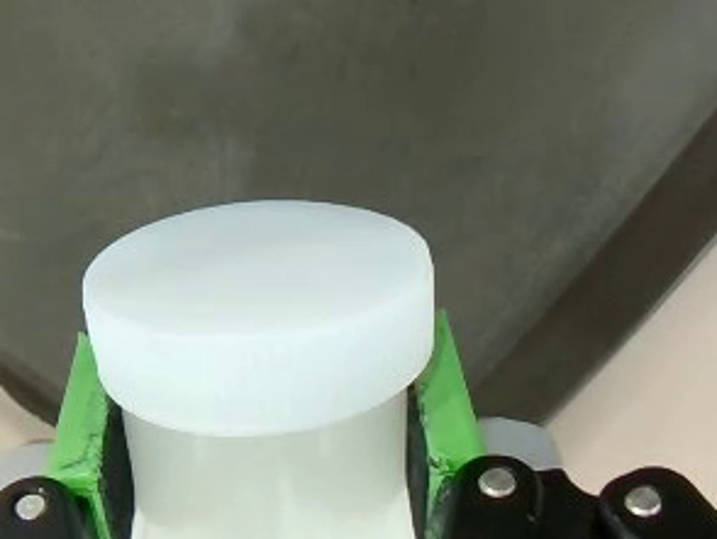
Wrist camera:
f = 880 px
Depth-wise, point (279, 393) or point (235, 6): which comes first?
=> point (279, 393)
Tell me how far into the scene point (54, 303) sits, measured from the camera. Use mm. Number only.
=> 310
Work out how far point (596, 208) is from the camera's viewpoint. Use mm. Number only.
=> 283
